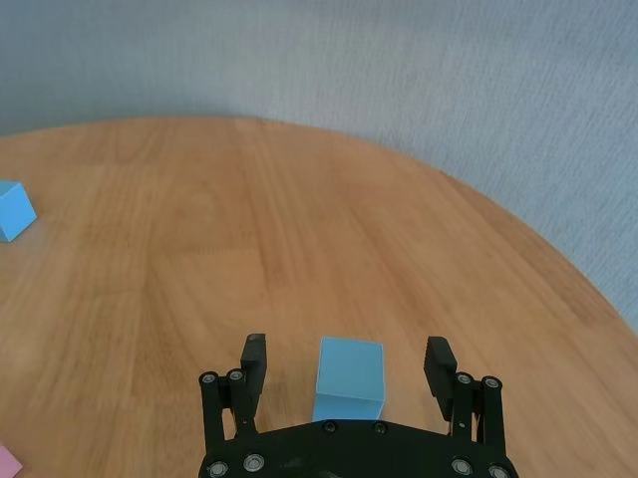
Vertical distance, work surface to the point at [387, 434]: 8.4 centimeters
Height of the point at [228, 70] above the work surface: 4.8 centimeters
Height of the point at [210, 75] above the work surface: 3.9 centimeters
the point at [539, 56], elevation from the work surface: 10.9 centimeters
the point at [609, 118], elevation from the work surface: 6.4 centimeters
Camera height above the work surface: 18.6 centimeters
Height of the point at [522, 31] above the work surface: 12.7 centimeters
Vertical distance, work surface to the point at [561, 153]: 2.2 centimeters
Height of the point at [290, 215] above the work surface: 0.0 centimeters
